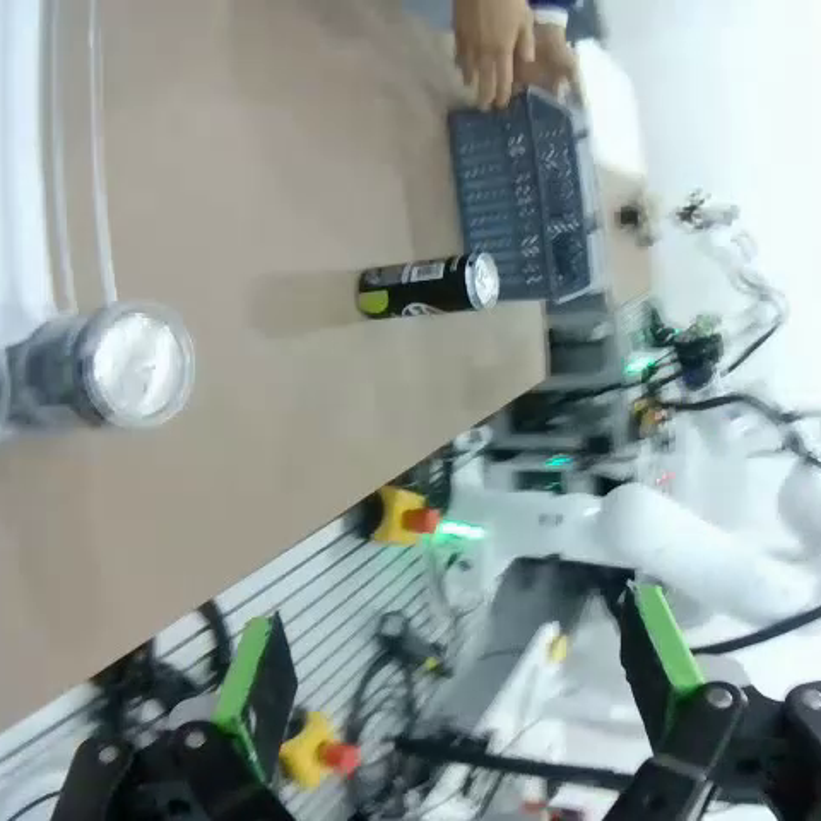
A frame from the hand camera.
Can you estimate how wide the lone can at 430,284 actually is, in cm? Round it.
Around 5 centimeters

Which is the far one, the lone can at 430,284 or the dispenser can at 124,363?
The lone can

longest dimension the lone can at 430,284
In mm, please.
Around 148 millimeters

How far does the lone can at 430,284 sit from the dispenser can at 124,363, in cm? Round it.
Around 39 centimeters

